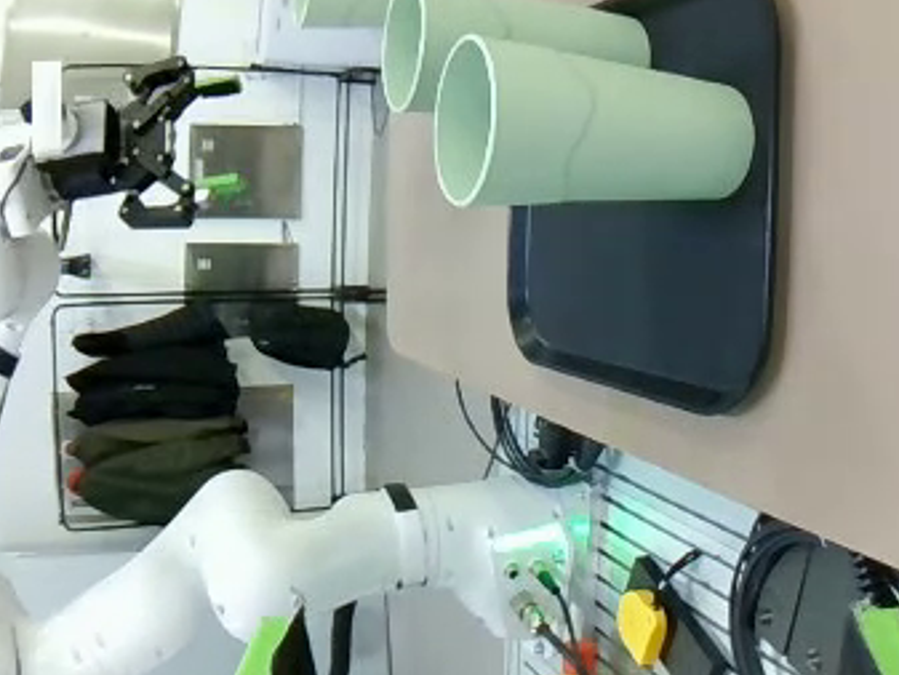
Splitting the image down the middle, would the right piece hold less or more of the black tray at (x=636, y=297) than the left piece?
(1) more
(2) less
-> (1)
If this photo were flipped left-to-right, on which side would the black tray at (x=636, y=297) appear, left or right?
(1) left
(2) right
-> (1)
